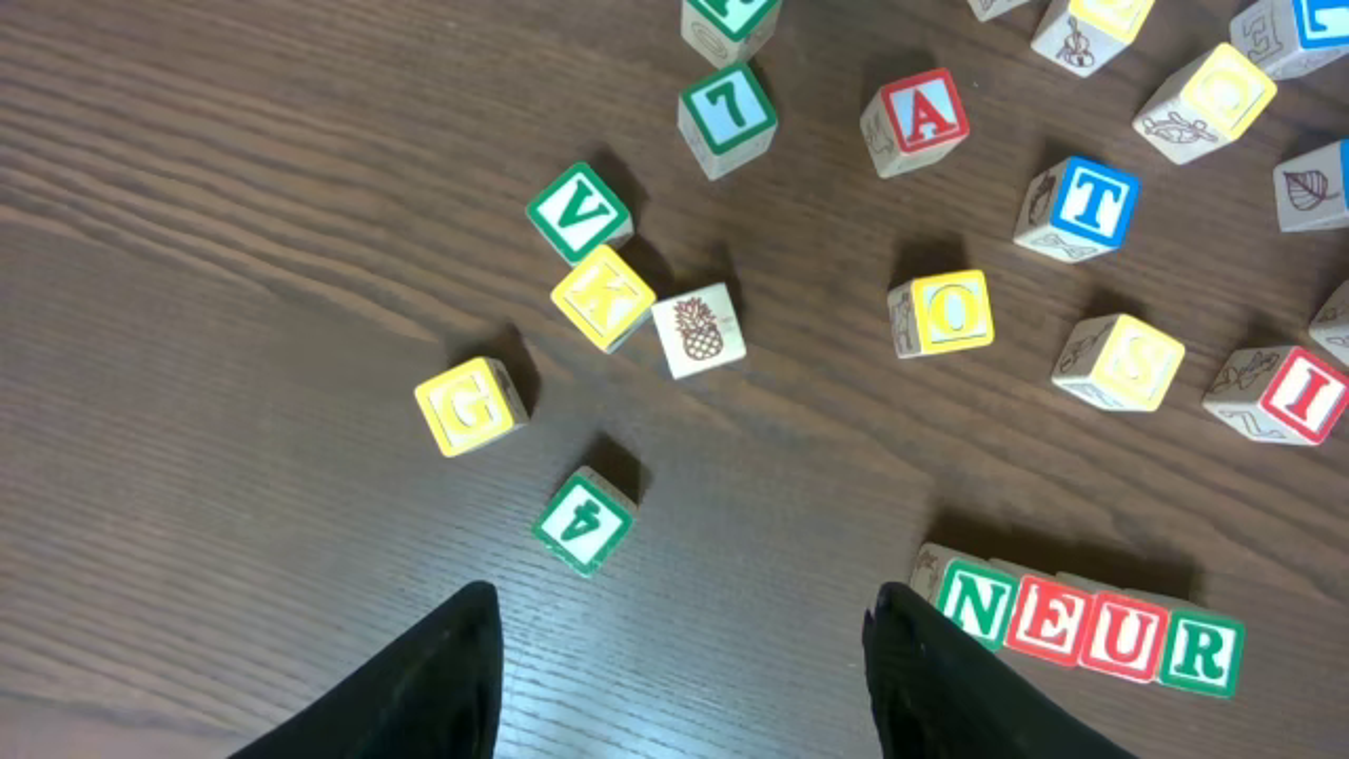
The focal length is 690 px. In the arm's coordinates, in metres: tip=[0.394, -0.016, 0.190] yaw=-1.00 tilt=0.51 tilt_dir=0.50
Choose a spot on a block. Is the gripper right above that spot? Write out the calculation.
Block: pixel (1206, 104)
Going straight down, the gripper lands at: (657, 484)
Error right in the picture ≈ 0.218 m
Error up in the picture ≈ 0.155 m
Picture right, in the arm's axes = (cos(yaw), sin(yaw)) = (cos(-1.00), sin(-1.00)) = (0.540, -0.841)
Picture up, in the arm's axes = (-sin(yaw), cos(yaw)) = (0.841, 0.540)
Move = error right * picture right + error up * picture up = 0.218 * (0.540, -0.841) + 0.155 * (0.841, 0.540) = (0.248, -0.100) m
Goal = tip + move = (0.394, -0.016) + (0.248, -0.100) = (0.642, -0.116) m
Distance to move = sqrt(0.248^2 + (-0.100)^2) = 0.267 m
Lined up (within 0.02 m)? 0.267 >= 0.02, so no
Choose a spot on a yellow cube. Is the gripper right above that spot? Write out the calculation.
Yellow cube: pixel (601, 296)
Going straight down, the gripper lands at: (657, 484)
Error right in the picture ≈ -0.022 m
Error up in the picture ≈ 0.075 m
Picture right, in the arm's axes = (cos(yaw), sin(yaw)) = (cos(-1.00), sin(-1.00)) = (0.540, -0.841)
Picture up, in the arm's axes = (-sin(yaw), cos(yaw)) = (0.841, 0.540)
Move = error right * picture right + error up * picture up = -0.022 * (0.540, -0.841) + 0.075 * (0.841, 0.540) = (0.051, 0.059) m
Goal = tip + move = (0.394, -0.016) + (0.051, 0.059) = (0.445, 0.043) m
Distance to move = sqrt(0.051^2 + 0.059^2) = 0.078 m
Lined up (within 0.02 m)? 0.078 >= 0.02, so no
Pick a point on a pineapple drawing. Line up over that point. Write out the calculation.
Pineapple drawing: pixel (696, 319)
Going straight down, the gripper lands at: (657, 484)
Error right in the picture ≈ 0.015 m
Error up in the picture ≈ 0.066 m
Picture right, in the arm's axes = (cos(yaw), sin(yaw)) = (cos(-1.00), sin(-1.00)) = (0.540, -0.841)
Picture up, in the arm's axes = (-sin(yaw), cos(yaw)) = (0.841, 0.540)
Move = error right * picture right + error up * picture up = 0.015 * (0.540, -0.841) + 0.066 * (0.841, 0.540) = (0.064, 0.023) m
Goal = tip + move = (0.394, -0.016) + (0.064, 0.023) = (0.458, 0.007) m
Distance to move = sqrt(0.064^2 + 0.023^2) = 0.068 m
Already lined up (within 0.02 m)? 0.068 >= 0.02, so no
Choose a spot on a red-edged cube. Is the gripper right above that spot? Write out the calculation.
Red-edged cube: pixel (1126, 625)
Going straight down, the gripper lands at: (657, 484)
Error right in the picture ≈ 0.183 m
Error up in the picture ≈ -0.051 m
Picture right, in the arm's axes = (cos(yaw), sin(yaw)) = (cos(-1.00), sin(-1.00)) = (0.540, -0.841)
Picture up, in the arm's axes = (-sin(yaw), cos(yaw)) = (0.841, 0.540)
Move = error right * picture right + error up * picture up = 0.183 * (0.540, -0.841) + (-0.051) * (0.841, 0.540) = (0.056, -0.181) m
Goal = tip + move = (0.394, -0.016) + (0.056, -0.181) = (0.450, -0.197) m
Distance to move = sqrt(0.056^2 + (-0.181)^2) = 0.189 m
Lined up (within 0.02 m)? 0.189 >= 0.02, so no
